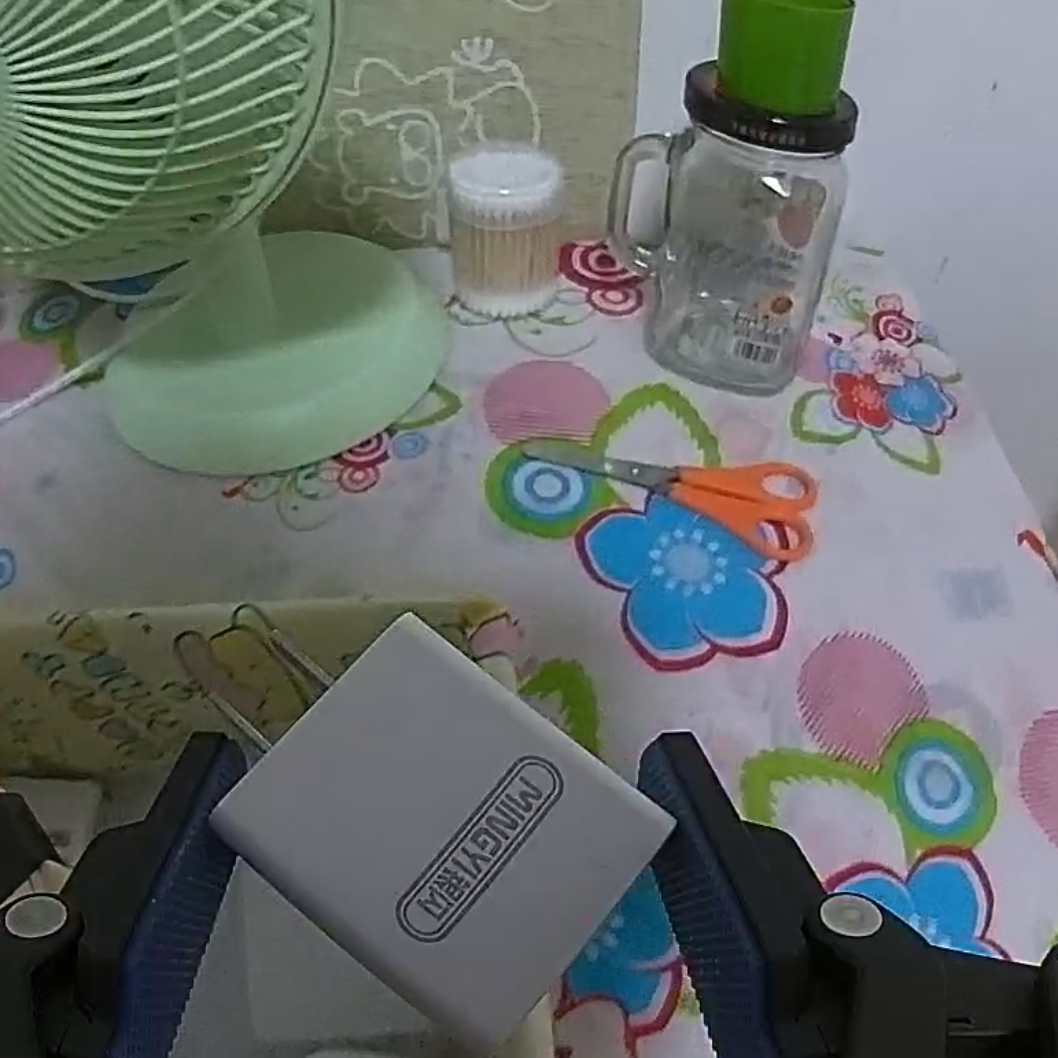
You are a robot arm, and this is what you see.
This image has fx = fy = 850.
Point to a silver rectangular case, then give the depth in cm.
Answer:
(449, 817), 9.6 cm
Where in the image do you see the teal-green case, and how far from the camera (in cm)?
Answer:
Not in frame.
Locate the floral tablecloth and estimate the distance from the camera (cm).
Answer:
(861, 695), 27.6 cm
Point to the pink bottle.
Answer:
Not in the image.
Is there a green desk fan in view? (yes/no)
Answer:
Yes.
